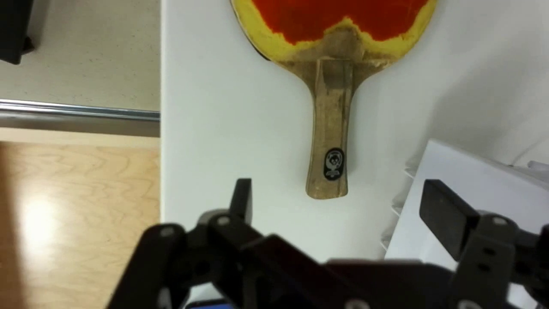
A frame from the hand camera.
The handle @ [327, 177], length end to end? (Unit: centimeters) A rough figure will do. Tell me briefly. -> The longest visible dimension of the handle @ [327, 177] is 10 cm.
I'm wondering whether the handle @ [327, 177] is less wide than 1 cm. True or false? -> false
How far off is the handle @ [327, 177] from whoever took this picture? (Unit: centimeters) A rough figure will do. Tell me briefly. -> Along the camera's viewing axis, the handle @ [327, 177] is 23 cm out.
